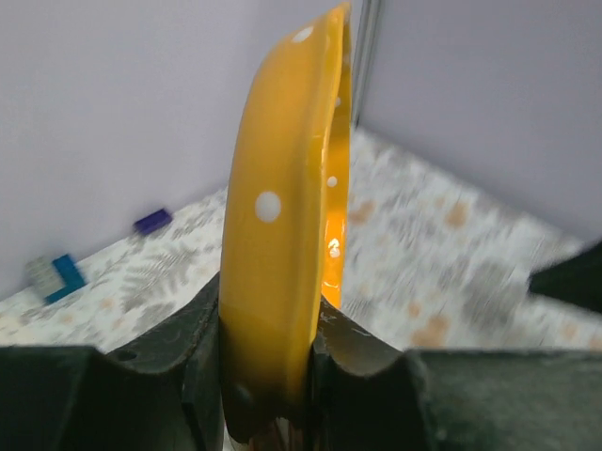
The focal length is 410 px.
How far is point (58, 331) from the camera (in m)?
0.577
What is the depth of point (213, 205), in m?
0.773
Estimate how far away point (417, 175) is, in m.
0.847
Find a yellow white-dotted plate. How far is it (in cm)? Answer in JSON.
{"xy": [284, 243], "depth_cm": 9.0}
